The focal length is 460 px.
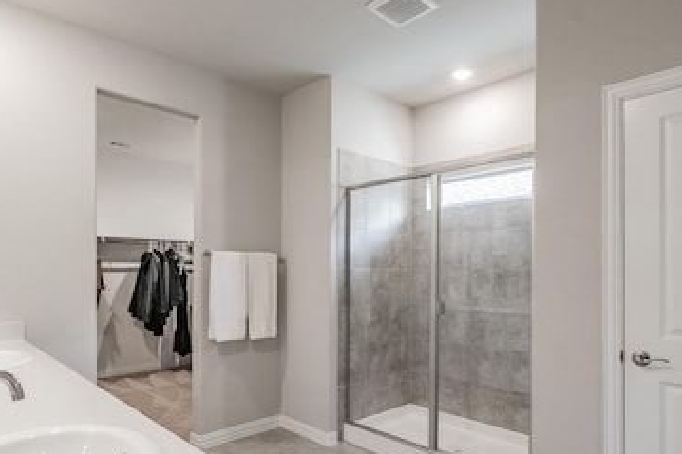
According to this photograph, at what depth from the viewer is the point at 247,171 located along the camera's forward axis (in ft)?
11.3

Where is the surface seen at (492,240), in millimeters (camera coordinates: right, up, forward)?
(1126, -121, 3439)

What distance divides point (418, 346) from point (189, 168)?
3.93 meters

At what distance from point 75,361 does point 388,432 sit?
2.01m

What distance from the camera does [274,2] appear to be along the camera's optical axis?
252 centimetres

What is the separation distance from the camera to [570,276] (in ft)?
6.60

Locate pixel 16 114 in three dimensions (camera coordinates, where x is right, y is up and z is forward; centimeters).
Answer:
(-167, 56, 246)

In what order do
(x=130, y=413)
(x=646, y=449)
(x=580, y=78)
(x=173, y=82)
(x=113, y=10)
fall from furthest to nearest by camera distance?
1. (x=173, y=82)
2. (x=113, y=10)
3. (x=580, y=78)
4. (x=646, y=449)
5. (x=130, y=413)

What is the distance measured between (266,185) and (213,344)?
1235mm

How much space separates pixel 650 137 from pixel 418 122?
2.20m

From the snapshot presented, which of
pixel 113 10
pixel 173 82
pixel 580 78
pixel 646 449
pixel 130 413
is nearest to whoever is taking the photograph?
pixel 130 413

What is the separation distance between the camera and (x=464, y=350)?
3493mm

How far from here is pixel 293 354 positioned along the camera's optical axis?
11.1ft

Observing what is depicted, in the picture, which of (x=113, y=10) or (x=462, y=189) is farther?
(x=462, y=189)

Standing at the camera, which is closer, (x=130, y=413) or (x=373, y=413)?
(x=130, y=413)

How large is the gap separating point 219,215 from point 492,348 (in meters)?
2.22

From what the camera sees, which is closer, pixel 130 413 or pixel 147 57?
pixel 130 413

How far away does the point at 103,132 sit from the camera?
4443 millimetres

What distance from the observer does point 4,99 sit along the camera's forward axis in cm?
243

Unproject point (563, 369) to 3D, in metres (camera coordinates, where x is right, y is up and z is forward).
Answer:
(0.98, -0.64, 1.99)

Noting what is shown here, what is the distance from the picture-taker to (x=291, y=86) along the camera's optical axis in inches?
138

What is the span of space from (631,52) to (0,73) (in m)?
2.93

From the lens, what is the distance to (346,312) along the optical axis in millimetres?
3267
